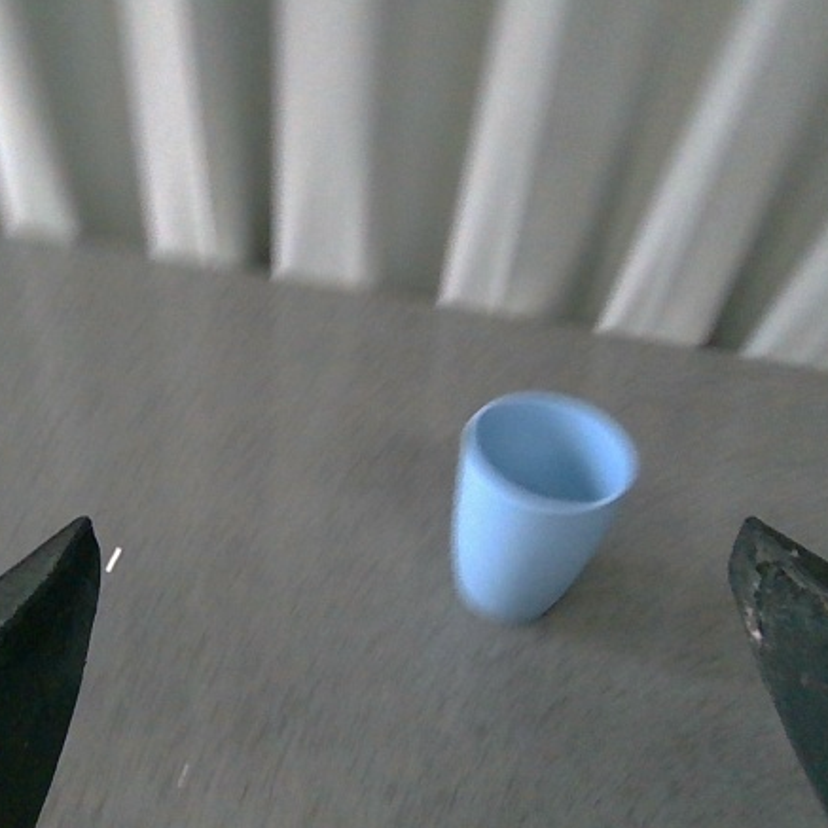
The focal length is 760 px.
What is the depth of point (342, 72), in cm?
54.5
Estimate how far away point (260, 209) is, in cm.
68.3
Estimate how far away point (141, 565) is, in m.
0.413
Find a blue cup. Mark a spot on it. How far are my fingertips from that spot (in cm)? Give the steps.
Where the fingertips would meet: pixel (403, 545), depth ≈ 10.2 cm
Blue cup: pixel (546, 478), depth ≈ 40.5 cm
Ahead = object depth − fingertip depth = 40.5 − 10.2 = 30.3 cm
Right of the fingertips ≈ 10.4 cm
Down from the fingertips ≈ 2.8 cm
Straight-line distance = √(ahead² + right² + down²) = √(30.3² + 10.4² + 2.8²) = 32.2 cm
